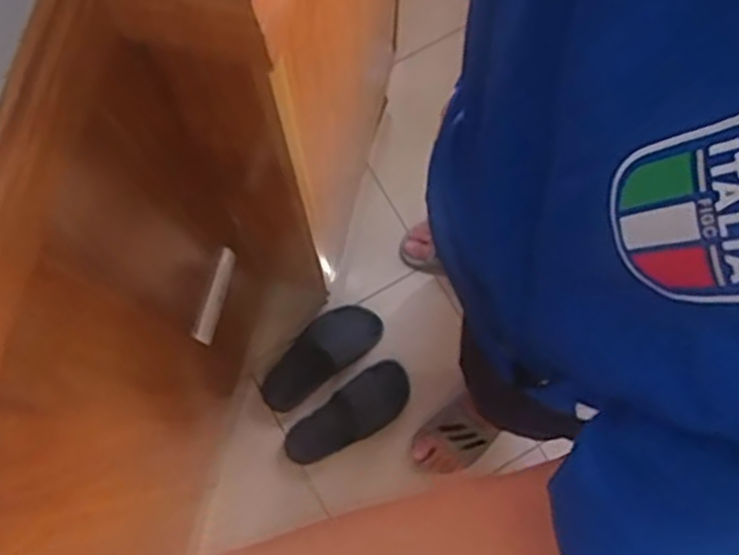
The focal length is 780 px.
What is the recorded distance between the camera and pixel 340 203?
1.534 m

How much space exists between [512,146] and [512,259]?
0.249 ft

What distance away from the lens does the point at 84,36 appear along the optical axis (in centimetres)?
49.2

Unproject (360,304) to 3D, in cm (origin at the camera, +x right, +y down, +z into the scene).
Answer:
(-1.7, 5.2, 148.0)

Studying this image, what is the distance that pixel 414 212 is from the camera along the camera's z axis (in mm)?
1519

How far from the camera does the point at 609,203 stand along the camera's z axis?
0.300m

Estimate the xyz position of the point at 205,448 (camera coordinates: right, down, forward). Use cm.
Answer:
(-25.8, 27.0, 123.4)

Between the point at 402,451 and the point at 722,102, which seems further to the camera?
the point at 402,451

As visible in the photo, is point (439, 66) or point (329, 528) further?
point (439, 66)

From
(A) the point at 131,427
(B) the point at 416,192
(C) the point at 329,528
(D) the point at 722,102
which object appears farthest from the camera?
(B) the point at 416,192

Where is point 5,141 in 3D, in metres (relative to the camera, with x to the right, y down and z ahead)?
(-0.208, -0.078, 0.447)

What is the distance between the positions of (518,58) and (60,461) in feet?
1.634

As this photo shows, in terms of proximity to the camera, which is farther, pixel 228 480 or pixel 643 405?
pixel 228 480

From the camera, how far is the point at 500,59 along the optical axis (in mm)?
376

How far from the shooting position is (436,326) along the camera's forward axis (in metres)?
1.467

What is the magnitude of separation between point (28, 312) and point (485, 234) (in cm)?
30.4

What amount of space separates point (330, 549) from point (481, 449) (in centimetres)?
103.1

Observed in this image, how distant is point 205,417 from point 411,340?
0.415 metres

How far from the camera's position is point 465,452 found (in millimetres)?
1403

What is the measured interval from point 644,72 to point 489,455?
4.088 ft

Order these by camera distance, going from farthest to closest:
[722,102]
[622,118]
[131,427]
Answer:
[131,427], [622,118], [722,102]

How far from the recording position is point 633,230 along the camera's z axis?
28.7cm

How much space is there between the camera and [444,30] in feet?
5.226
